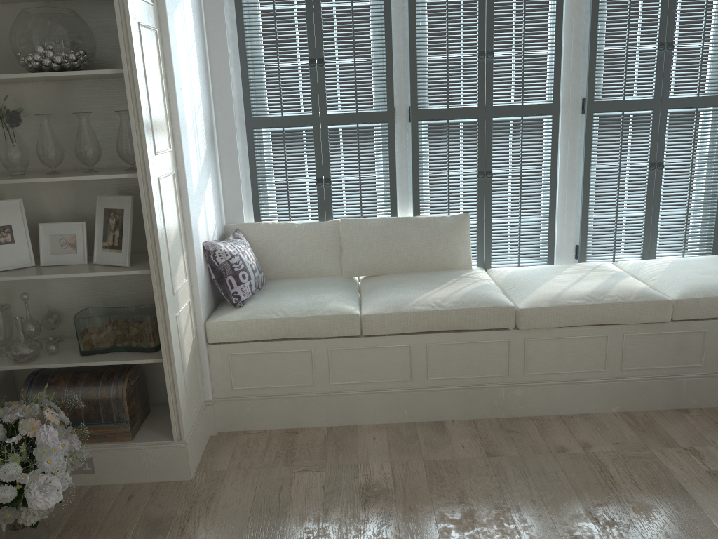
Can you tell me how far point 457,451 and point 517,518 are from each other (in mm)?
534

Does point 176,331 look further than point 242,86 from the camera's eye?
No

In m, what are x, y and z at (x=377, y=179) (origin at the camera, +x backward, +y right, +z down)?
(-3.79, 0.11, -0.55)

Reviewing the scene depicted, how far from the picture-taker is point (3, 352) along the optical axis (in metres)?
2.86

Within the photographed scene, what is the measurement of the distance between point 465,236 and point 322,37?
139 centimetres

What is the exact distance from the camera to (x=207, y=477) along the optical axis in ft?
9.38

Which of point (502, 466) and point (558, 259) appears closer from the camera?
point (502, 466)

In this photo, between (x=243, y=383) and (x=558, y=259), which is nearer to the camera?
(x=243, y=383)

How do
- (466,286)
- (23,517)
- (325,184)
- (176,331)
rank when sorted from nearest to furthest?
(23,517) → (176,331) → (466,286) → (325,184)

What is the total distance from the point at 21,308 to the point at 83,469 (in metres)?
0.85

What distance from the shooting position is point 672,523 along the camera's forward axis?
2410mm

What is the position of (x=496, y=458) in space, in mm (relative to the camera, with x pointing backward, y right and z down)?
(-2900, 639, 881)

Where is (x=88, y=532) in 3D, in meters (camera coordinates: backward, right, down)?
(-2.52, -1.10, 1.06)

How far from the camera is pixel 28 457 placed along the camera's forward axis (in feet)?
7.82

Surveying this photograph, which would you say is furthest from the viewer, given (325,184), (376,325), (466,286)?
(325,184)

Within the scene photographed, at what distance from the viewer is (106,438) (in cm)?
281

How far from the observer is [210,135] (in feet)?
11.3

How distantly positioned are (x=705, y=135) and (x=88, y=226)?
344 cm

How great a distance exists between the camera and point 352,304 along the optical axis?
3212mm

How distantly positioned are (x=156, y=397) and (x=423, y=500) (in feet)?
4.74

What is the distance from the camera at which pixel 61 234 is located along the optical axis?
2797mm

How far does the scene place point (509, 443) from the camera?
302cm

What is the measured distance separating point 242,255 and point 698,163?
280cm
